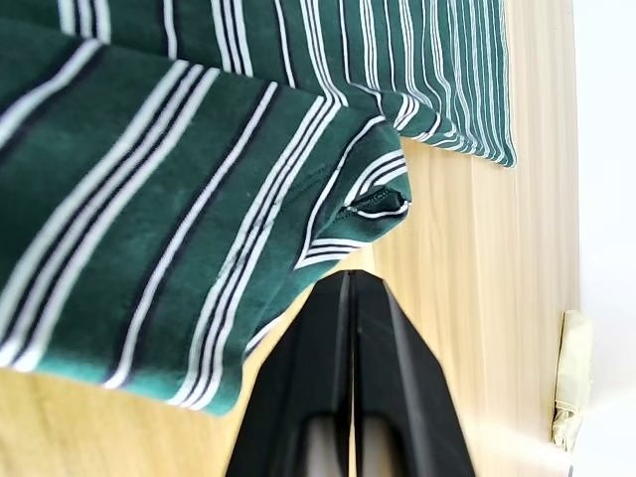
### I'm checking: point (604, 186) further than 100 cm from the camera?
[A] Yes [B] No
B

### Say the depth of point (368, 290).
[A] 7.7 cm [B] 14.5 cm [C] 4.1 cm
A

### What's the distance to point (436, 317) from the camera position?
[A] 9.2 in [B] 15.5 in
A

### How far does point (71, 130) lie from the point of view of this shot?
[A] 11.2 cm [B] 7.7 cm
B

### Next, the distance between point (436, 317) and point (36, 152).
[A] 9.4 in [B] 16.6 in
A

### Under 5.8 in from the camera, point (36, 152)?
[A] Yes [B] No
A

